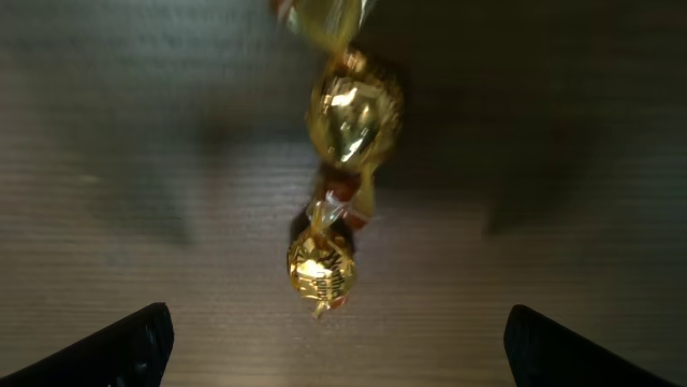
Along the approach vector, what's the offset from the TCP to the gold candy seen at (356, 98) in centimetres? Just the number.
0.6
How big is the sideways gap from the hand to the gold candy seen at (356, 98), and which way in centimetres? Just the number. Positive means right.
0.3
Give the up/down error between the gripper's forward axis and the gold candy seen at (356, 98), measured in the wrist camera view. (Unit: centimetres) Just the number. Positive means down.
-5.6
